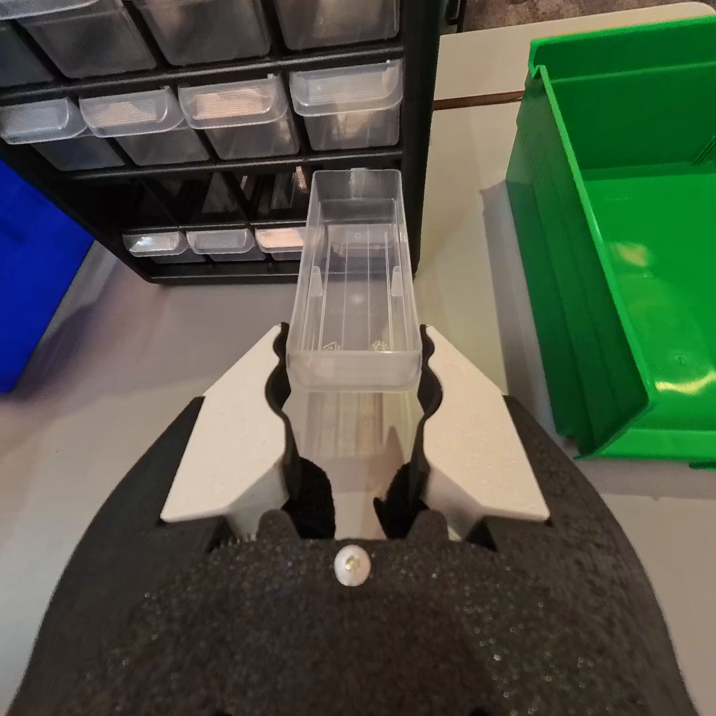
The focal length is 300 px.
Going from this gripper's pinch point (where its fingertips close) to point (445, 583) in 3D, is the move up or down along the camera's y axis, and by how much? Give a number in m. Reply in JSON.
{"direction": "down", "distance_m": 0.051}

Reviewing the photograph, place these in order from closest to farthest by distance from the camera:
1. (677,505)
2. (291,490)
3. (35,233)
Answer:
(291,490) → (677,505) → (35,233)

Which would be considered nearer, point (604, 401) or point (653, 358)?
point (604, 401)

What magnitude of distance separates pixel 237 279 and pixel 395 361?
221 millimetres

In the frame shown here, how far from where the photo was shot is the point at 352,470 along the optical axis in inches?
8.55

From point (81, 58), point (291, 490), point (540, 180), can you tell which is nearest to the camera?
point (291, 490)

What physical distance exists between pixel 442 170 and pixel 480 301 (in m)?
0.17

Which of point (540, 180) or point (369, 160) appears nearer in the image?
point (369, 160)

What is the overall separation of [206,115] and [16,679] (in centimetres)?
35.9

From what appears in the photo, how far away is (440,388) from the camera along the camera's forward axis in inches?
3.69

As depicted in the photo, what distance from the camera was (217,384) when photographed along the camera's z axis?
0.10m

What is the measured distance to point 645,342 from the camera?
0.745ft

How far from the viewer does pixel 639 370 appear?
122mm

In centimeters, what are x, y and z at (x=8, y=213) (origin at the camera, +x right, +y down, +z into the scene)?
(-30.9, -12.8, 26.5)

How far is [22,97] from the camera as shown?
164 millimetres

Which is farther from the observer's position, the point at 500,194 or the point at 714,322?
the point at 500,194

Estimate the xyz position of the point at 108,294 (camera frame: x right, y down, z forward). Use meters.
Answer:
(-0.260, -0.067, 0.313)

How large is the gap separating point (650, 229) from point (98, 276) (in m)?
0.54

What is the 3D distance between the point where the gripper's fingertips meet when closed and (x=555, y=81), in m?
0.28

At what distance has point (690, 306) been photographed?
23.4 centimetres

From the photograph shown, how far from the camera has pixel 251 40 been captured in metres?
0.14

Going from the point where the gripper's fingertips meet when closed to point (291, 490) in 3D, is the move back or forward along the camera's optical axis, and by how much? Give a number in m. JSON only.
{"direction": "back", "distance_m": 0.075}

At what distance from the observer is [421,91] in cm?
14.1

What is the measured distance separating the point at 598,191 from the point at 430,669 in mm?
388

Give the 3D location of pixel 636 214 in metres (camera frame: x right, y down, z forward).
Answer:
(0.253, -0.130, 0.273)

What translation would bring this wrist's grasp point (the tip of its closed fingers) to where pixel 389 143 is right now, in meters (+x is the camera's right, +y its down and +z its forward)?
(0.019, -0.110, 0.023)

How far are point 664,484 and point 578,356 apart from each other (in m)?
0.11
